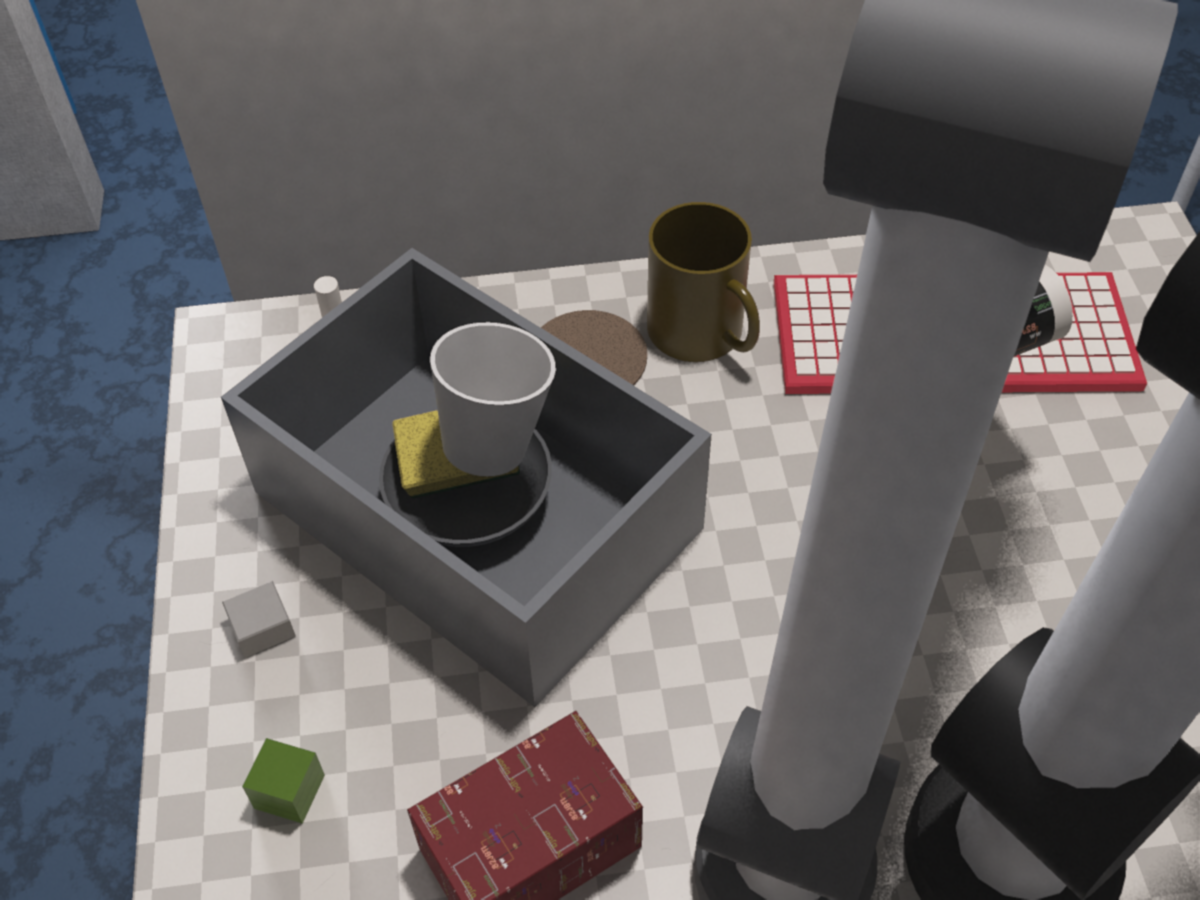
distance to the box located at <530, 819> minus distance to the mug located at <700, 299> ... -0.257 metres.
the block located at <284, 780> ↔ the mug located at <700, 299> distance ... 0.495 metres.
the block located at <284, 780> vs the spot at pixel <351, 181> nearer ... The block located at <284, 780>.
